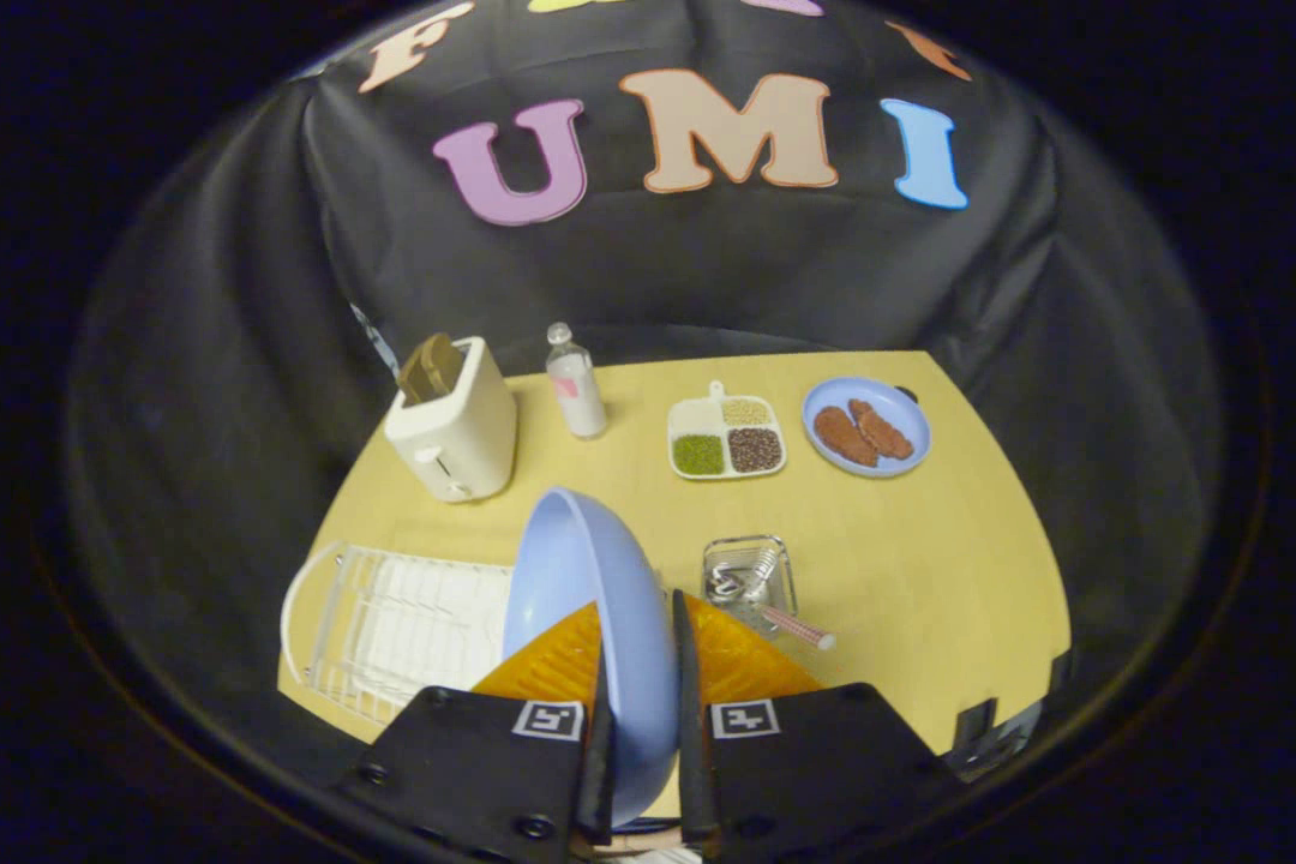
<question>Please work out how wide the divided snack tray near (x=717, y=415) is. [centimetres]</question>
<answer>16.7 cm.</answer>
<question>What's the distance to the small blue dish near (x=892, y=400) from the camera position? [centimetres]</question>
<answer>55.9 cm.</answer>
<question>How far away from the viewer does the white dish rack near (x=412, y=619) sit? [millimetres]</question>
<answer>397 mm.</answer>
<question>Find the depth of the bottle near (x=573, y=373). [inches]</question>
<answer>20.4 in.</answer>
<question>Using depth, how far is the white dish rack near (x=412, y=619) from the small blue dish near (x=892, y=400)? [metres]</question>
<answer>0.805 m.</answer>
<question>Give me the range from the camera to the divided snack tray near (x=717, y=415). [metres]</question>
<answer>0.596 m.</answer>
